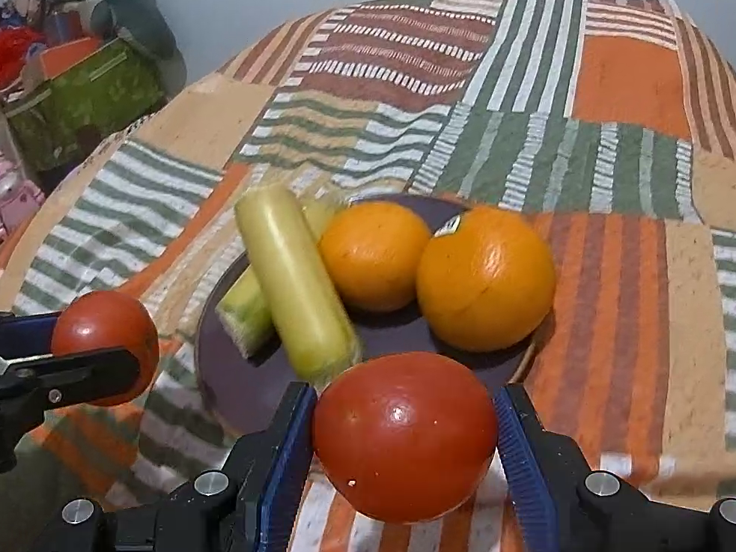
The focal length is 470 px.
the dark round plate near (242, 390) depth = 23.1 centimetres
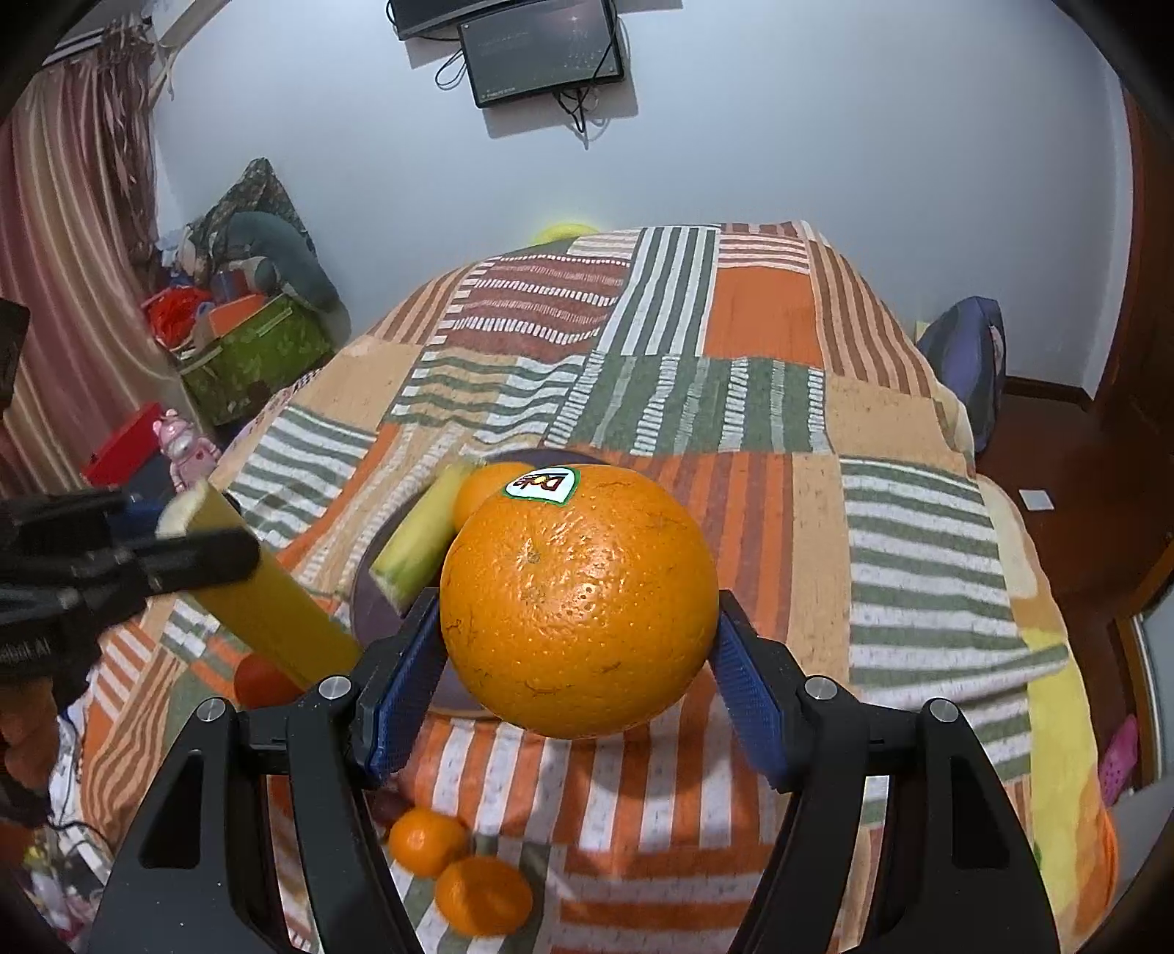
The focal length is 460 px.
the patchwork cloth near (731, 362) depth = 37.5 centimetres
